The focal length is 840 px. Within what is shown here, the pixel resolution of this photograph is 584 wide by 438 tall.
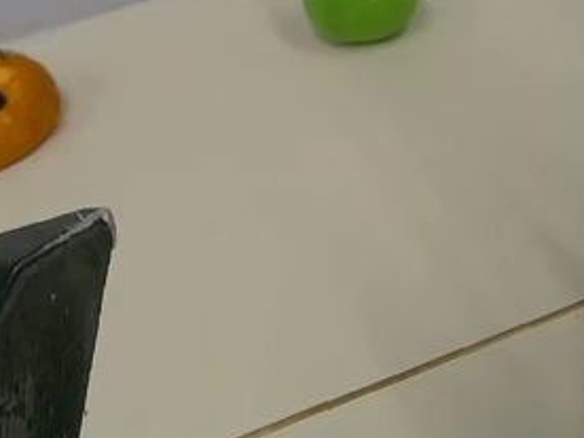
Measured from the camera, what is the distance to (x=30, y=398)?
0.249 feet

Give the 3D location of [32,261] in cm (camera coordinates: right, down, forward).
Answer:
(-2.4, 0.4, 8.0)

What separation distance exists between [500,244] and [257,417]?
13.0 centimetres

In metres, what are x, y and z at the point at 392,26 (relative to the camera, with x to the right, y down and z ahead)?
(0.062, -0.118, 0.502)

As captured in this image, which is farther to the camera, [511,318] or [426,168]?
[426,168]

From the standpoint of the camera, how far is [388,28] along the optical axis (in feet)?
1.65

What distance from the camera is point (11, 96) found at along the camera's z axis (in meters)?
0.47

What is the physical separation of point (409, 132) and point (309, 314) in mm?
132

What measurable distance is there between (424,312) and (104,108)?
0.841 feet

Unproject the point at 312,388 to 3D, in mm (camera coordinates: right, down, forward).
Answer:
(8, 65, 327)

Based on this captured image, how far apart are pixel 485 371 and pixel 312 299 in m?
0.08

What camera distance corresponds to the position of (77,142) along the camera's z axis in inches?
19.14

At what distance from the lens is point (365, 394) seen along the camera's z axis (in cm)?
32.1

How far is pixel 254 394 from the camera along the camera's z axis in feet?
1.08

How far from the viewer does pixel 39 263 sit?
0.263 feet

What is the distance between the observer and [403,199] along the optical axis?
39.7cm

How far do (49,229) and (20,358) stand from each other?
0.068 feet

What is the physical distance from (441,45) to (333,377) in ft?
0.82

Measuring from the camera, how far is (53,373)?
0.270 ft
